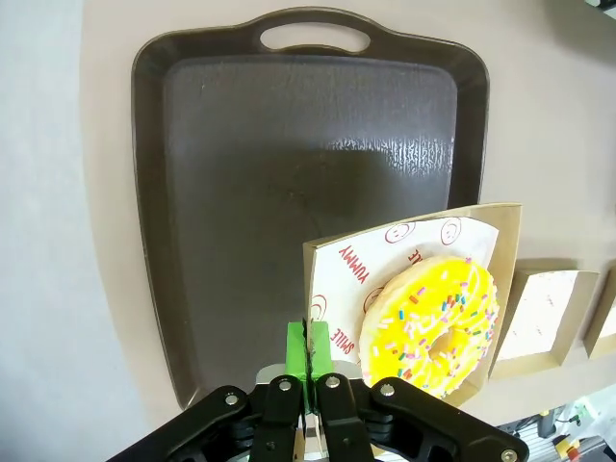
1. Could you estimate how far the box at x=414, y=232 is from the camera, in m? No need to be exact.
About 0.15 m.
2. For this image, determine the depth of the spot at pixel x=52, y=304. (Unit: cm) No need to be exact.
About 124 cm.
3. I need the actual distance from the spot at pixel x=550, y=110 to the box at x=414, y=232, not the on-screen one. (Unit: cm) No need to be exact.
About 27 cm.
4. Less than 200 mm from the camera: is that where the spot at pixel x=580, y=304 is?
No.
